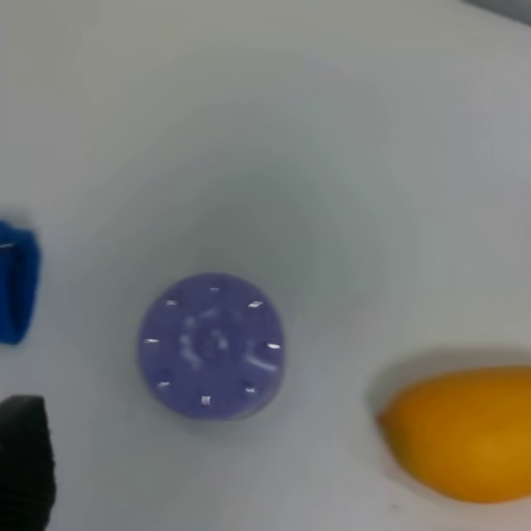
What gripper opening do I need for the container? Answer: around 2.9 in
